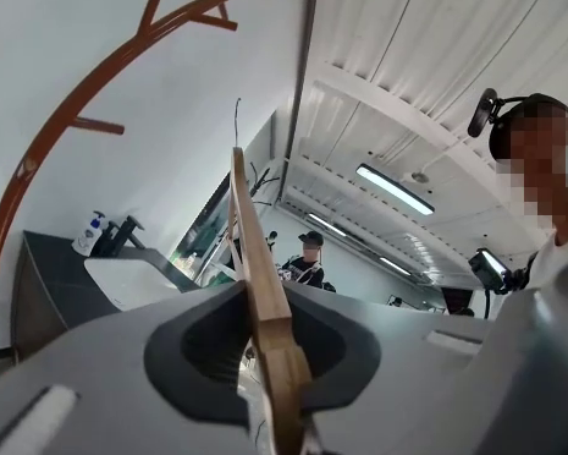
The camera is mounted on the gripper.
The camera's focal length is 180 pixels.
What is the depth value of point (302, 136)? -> Approximately 2.47 m.
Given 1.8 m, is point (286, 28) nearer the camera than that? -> Yes.
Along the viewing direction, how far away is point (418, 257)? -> Approximately 4.27 m.
